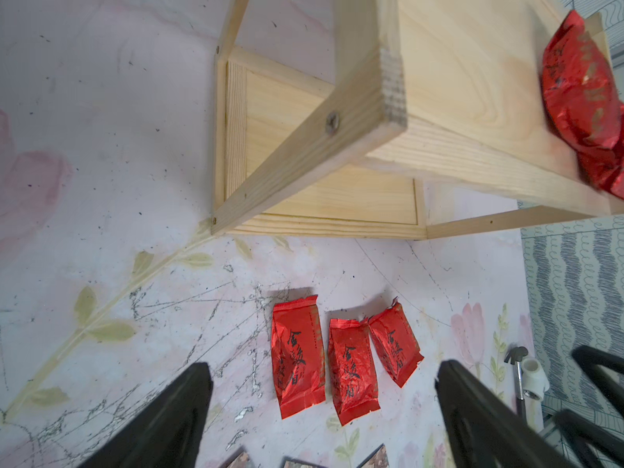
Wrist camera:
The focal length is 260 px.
From the camera, how far is the red foil sachet located at [351, 359]?
[a] 11 in [b] 17 in
=> [a]
Planning a pinch grasp: is the red tea bag located at [296, 328] narrower than the 4 in finger gap?
[a] Yes [b] No
=> [a]
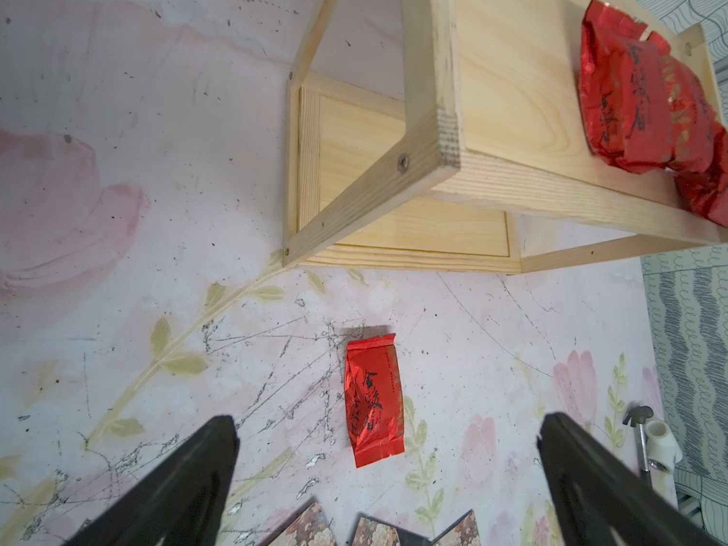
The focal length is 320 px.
From the camera, how far is the red foil sachet located at [373, 378]?
[a] 21 in [b] 37 in [c] 12 in [d] 64 in
=> [c]
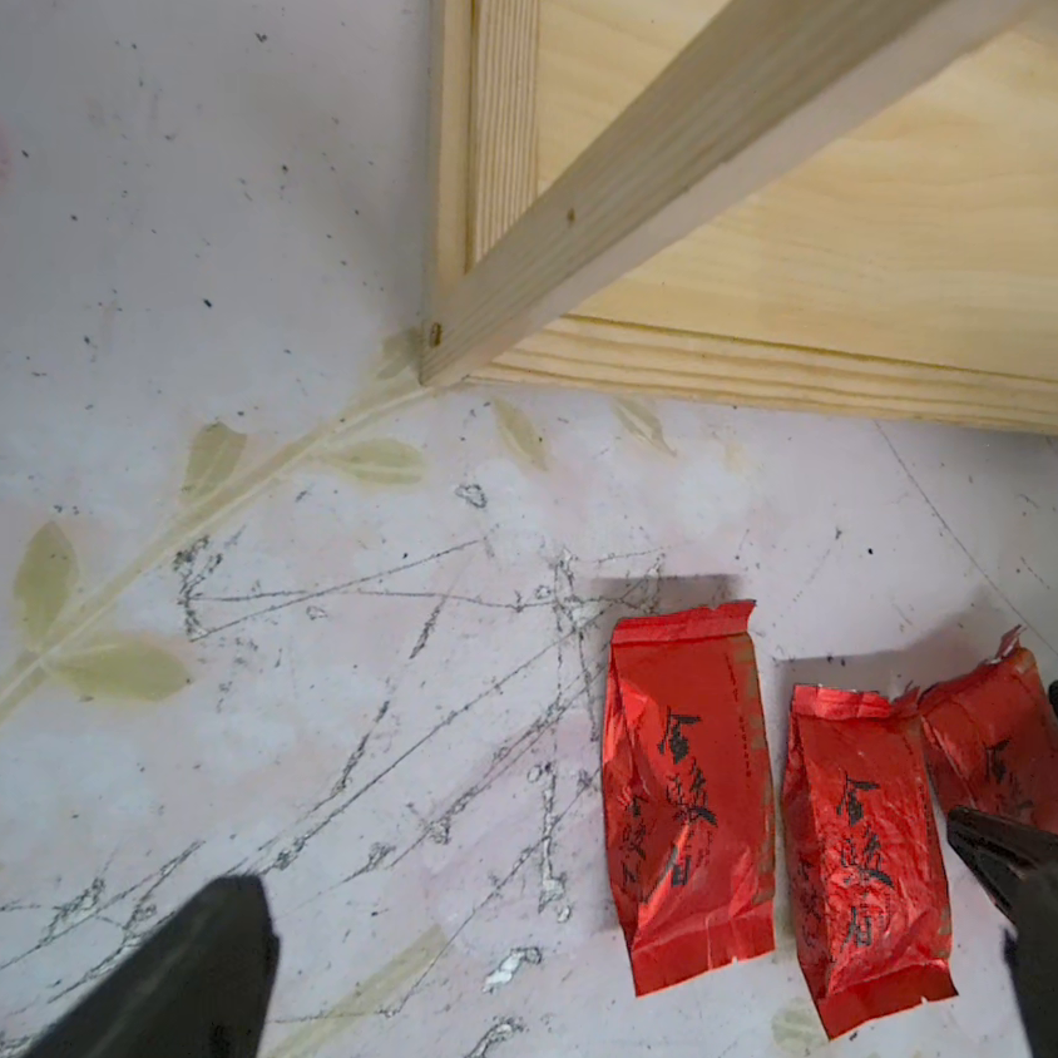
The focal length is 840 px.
From the camera, how far is the red foil sachet located at [997, 742]?
[a] 18 in [b] 12 in
=> [b]
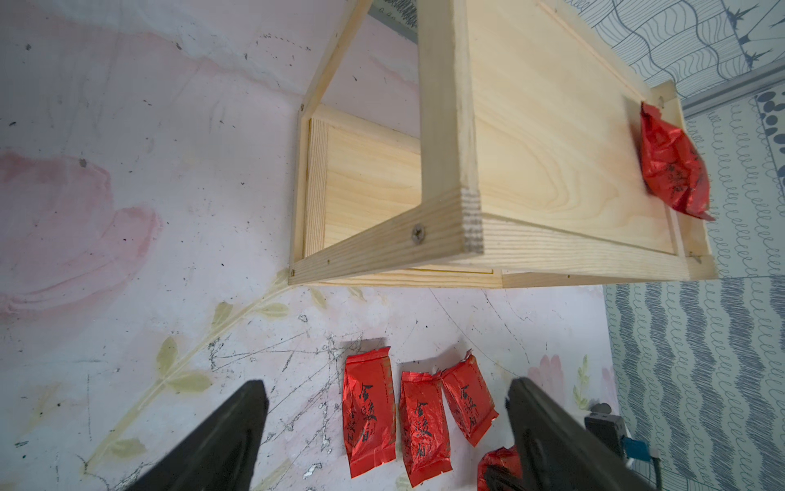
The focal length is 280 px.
From the camera, how far is the red tea bag located at [369, 399]?
[a] 59 in [b] 34 in [c] 19 in [d] 11 in
=> [d]
